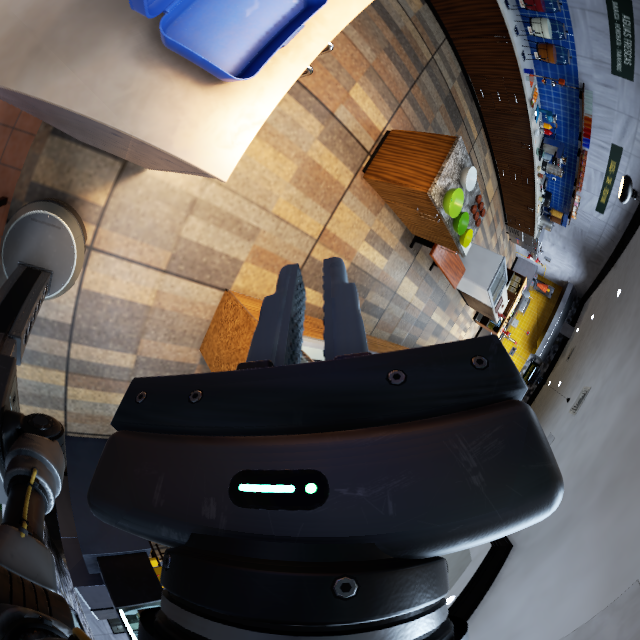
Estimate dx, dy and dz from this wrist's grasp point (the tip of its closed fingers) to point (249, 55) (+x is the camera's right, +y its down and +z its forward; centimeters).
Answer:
(-8.6, -31.1, 7.7)

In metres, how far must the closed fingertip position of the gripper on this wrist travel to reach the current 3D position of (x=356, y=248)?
2.653

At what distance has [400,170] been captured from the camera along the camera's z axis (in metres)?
1.943

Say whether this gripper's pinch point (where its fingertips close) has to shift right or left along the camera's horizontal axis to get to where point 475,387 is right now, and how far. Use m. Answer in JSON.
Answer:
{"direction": "right", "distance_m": 0.037}

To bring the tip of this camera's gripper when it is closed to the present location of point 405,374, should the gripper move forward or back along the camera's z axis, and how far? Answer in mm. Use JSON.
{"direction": "back", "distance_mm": 91}

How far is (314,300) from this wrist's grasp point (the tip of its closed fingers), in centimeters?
253.9

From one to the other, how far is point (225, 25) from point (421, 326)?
4.937 m

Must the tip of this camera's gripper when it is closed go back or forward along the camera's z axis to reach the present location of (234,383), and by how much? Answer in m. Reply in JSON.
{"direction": "back", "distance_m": 0.084}

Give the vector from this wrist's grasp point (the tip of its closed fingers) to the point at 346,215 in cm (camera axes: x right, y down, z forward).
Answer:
(24.4, -92.7, 223.7)

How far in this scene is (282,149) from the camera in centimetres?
170.0

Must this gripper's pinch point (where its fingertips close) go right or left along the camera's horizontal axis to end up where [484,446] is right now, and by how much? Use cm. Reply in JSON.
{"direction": "right", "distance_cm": 3.3}

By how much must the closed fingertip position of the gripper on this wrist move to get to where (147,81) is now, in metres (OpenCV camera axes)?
(-0.191, -0.245, 0.033)

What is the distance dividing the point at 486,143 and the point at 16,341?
18.115ft

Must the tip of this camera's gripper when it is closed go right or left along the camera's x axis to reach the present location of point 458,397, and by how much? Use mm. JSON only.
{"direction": "right", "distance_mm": 32}

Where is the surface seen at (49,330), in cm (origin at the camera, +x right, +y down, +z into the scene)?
(-179.5, 7.0, 120.8)

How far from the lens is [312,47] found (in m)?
0.263

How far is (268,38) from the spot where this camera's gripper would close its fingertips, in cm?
35.8

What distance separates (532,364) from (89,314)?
10.603 m

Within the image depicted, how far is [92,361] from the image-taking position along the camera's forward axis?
4.985ft

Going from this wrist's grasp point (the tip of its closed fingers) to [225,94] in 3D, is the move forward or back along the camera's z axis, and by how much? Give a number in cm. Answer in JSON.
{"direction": "forward", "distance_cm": 9.8}
